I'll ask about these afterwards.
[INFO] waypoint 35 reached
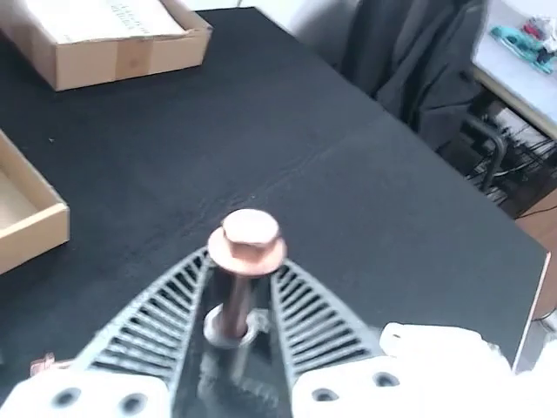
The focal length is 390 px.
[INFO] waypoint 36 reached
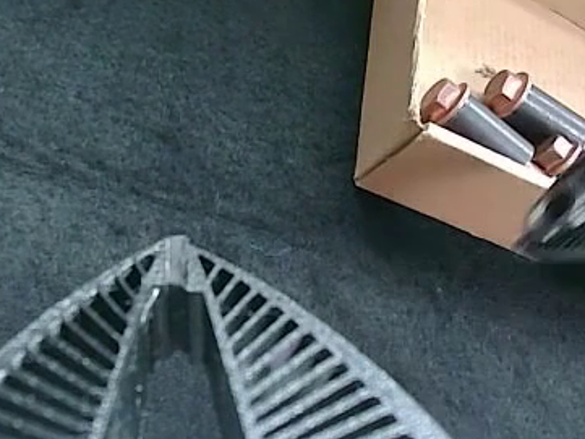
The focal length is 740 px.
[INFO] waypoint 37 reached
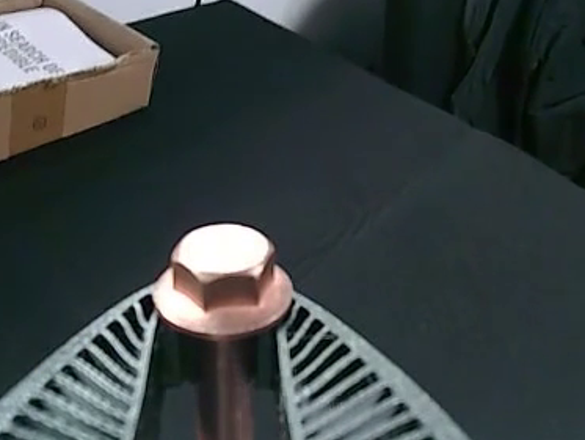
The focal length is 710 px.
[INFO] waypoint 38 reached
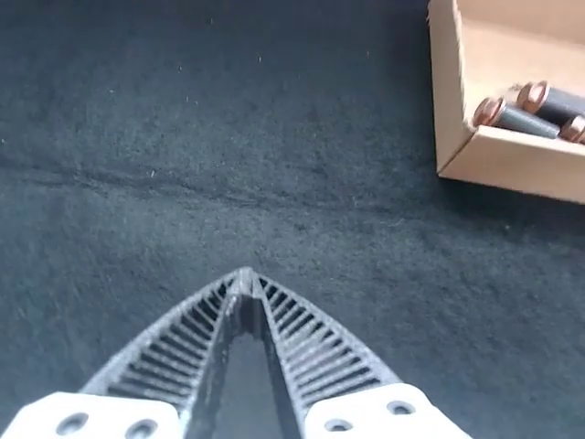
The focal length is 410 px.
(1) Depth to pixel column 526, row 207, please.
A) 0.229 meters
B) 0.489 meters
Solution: A
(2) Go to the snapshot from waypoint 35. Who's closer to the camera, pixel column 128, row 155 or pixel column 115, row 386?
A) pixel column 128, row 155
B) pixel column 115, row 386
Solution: B
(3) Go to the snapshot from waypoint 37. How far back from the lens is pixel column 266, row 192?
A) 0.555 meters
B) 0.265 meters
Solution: A
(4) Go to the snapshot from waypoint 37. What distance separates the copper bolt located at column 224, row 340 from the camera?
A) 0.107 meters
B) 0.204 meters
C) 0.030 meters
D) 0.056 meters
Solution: A
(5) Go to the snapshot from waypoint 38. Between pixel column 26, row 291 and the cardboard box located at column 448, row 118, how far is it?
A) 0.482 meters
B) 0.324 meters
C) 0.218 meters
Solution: C
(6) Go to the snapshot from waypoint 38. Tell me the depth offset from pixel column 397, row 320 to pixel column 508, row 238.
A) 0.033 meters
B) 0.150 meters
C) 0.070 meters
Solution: A
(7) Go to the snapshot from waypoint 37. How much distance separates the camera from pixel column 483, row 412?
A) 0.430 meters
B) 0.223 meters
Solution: A
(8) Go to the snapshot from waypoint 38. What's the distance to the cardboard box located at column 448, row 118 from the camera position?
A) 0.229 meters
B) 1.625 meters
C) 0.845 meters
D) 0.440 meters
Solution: A
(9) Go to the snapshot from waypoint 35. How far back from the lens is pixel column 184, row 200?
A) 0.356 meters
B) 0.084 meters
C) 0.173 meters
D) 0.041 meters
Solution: A
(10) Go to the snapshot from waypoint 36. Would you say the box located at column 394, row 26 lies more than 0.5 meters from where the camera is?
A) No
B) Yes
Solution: A
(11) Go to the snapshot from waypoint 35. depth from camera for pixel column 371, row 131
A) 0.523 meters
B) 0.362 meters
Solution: A
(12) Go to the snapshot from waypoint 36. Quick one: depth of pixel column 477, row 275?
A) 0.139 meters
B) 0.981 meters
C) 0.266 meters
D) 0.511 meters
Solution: C
